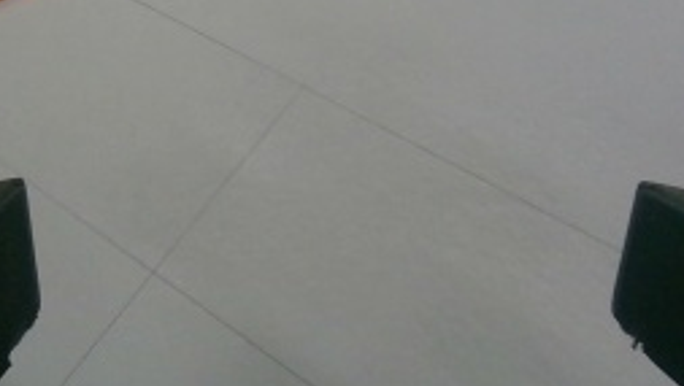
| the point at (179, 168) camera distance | 8.6 inches |
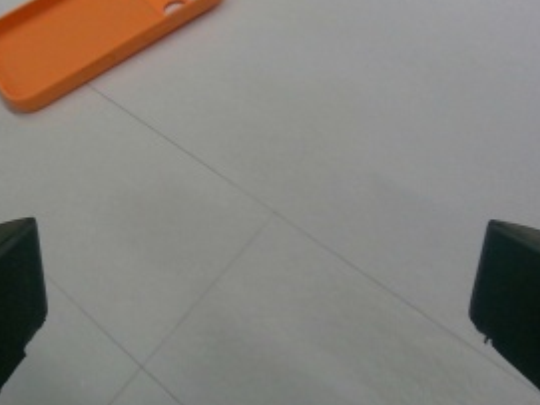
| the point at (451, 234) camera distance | 8.3 inches |
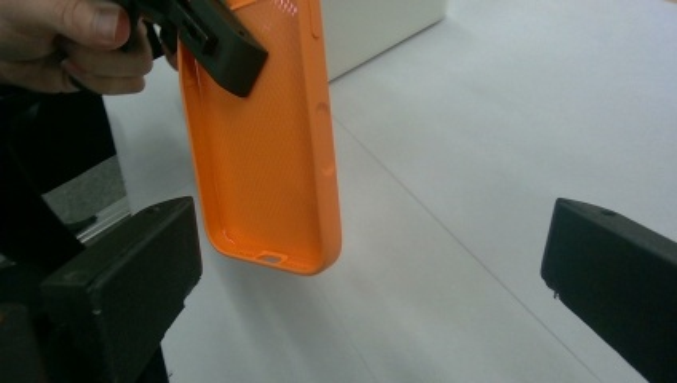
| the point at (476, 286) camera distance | 8.2 inches |
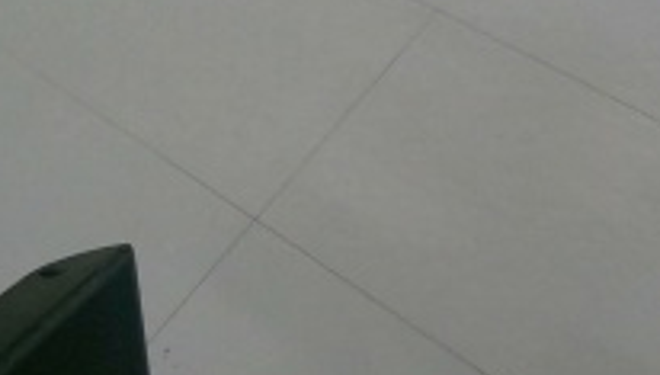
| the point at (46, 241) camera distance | 8.5 inches |
